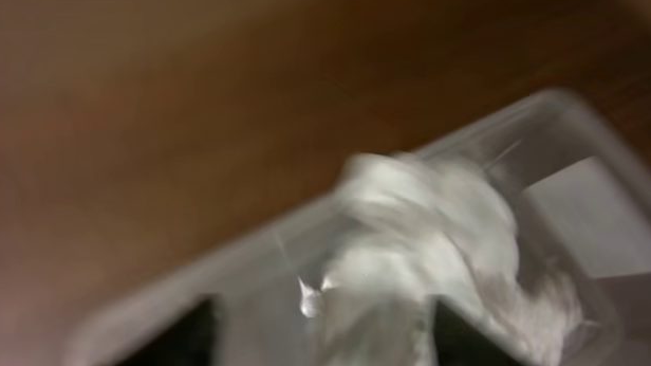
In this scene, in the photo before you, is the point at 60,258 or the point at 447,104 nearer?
the point at 60,258

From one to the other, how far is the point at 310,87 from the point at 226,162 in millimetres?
120

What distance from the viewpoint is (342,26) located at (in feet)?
1.275

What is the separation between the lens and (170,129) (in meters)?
0.337

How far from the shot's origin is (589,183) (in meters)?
0.264

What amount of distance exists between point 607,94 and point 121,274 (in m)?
0.497

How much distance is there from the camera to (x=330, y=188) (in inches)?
12.73

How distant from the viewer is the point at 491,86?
376 millimetres

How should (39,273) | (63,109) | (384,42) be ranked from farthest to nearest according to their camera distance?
(384,42) > (63,109) > (39,273)

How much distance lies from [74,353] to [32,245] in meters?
0.100

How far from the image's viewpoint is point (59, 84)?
316 mm

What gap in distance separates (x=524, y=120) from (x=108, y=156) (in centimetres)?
40.3

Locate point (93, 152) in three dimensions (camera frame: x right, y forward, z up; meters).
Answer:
(-0.221, 0.323, 0.029)

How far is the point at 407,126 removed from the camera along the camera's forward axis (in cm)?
35.6

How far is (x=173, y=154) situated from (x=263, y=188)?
3.70 inches

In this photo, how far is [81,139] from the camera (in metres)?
0.327

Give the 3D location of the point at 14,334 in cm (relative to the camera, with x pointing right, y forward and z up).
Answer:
(-24.0, 26.1, -11.7)

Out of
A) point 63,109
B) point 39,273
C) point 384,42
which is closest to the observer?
point 39,273

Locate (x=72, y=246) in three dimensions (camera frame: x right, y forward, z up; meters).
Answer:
(-0.216, 0.289, -0.055)

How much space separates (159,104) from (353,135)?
0.658ft

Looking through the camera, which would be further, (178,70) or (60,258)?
(178,70)

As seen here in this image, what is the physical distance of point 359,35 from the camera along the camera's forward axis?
391mm

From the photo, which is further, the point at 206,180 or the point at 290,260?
the point at 206,180
